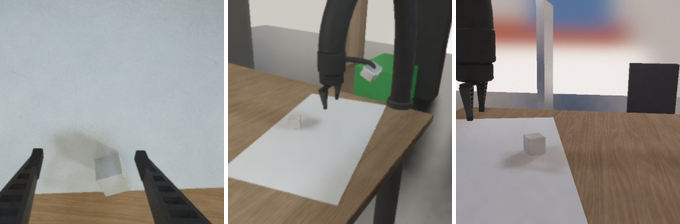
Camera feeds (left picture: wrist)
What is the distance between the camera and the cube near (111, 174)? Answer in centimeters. 22.5cm
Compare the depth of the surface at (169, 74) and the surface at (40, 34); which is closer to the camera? the surface at (40, 34)
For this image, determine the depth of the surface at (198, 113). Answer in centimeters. 22.9cm
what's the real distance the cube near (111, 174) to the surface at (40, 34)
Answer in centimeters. 17.2cm
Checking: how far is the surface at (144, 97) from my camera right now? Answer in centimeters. 20.9cm
